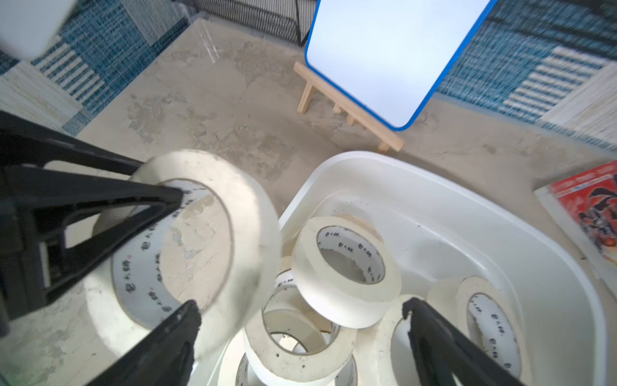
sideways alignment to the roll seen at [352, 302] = right 4.1 cm
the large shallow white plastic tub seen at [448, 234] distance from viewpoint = 32.9 cm
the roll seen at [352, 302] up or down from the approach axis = down
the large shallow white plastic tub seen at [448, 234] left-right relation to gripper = right
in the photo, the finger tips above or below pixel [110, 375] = above
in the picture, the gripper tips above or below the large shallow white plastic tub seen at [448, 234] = below
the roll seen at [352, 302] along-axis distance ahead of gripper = 7.0 cm
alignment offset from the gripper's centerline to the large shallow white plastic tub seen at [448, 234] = right 21.6 cm, down 11.3 cm
